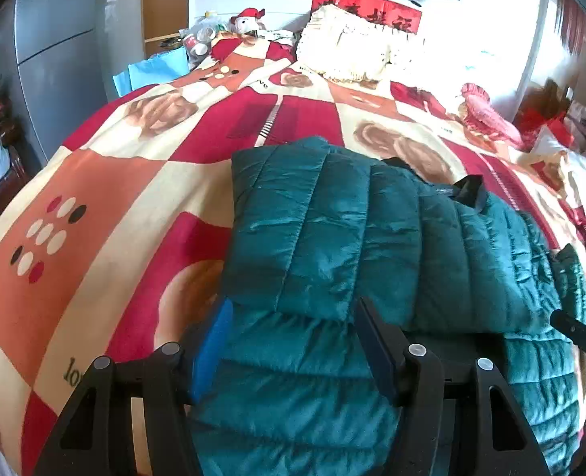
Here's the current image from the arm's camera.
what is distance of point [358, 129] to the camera 16.8 in
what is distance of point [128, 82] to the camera 25.3 in
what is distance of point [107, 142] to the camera 12.9 in
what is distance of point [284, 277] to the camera 6.5 in
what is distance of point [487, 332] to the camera 5.7 in
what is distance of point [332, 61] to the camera 29.2 in
